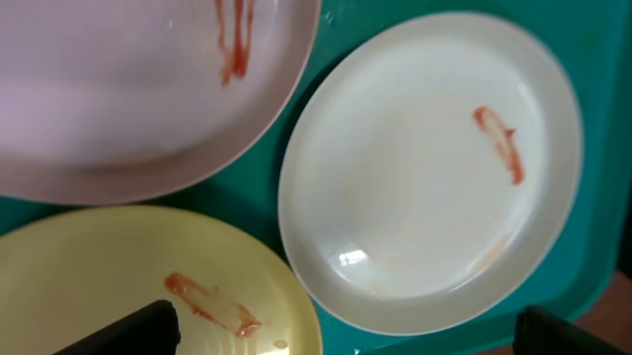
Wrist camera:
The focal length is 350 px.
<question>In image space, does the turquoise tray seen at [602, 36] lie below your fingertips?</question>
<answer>No.</answer>
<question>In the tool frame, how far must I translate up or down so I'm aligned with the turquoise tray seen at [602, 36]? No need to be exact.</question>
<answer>Go 3 inches up.</answer>
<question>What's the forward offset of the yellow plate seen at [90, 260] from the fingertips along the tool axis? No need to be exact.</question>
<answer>3 inches more.</answer>
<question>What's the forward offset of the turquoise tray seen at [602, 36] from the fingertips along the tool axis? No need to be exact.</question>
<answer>7 inches more.</answer>
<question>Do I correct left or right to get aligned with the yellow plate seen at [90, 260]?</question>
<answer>Should be left.</answer>
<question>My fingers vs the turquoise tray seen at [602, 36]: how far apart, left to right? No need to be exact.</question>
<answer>About 6 inches to the right, I think.</answer>
